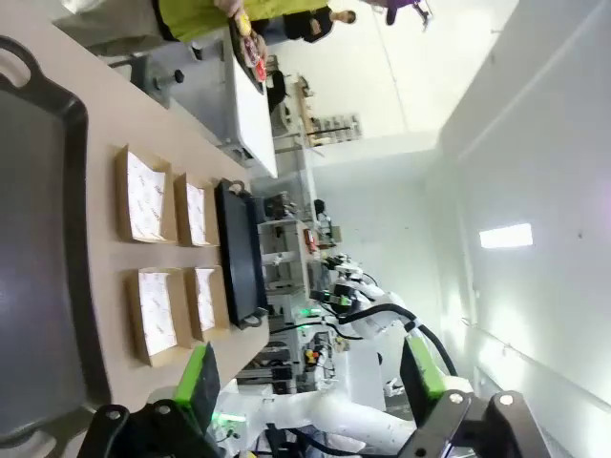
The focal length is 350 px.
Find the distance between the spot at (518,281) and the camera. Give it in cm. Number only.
243.2
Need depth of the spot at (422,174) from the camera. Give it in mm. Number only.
4553
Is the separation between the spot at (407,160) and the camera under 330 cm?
No.
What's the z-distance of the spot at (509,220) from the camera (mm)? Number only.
2542
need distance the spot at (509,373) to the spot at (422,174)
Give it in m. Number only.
2.902
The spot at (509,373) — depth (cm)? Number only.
253.7
